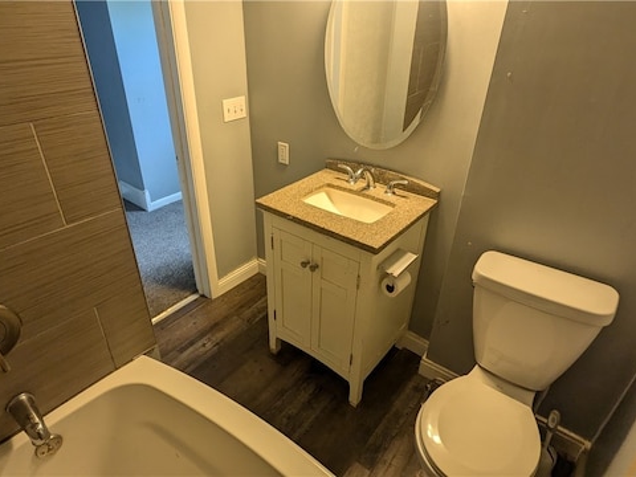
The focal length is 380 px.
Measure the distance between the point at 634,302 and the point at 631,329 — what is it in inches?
3.7

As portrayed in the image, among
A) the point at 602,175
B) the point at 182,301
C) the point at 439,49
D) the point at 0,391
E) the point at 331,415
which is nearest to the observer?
the point at 0,391

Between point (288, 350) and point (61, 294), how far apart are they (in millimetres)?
1221

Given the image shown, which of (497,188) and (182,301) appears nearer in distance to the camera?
(497,188)

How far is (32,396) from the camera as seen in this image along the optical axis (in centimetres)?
91

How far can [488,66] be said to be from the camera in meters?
1.31

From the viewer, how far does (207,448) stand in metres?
1.07

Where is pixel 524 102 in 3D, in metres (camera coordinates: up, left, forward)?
(0.40, -0.61, 1.15)

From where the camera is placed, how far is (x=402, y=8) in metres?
1.43

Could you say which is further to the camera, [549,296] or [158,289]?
[158,289]

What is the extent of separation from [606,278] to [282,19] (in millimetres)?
1599

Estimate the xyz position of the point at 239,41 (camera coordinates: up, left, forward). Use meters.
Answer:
(0.95, 0.38, 1.82)

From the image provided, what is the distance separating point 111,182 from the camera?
2.92ft

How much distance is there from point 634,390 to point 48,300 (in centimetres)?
171

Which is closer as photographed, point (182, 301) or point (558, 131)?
point (558, 131)

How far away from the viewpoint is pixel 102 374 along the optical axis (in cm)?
107

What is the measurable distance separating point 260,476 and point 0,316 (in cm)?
72

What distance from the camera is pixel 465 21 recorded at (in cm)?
130

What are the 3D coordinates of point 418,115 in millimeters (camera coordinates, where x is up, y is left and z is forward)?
(484, -392, 1516)

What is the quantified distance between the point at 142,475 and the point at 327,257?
0.92 meters

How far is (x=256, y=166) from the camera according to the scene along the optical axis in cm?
217

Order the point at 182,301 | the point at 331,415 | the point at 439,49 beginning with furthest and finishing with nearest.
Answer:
the point at 182,301
the point at 331,415
the point at 439,49

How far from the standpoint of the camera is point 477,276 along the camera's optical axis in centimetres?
127
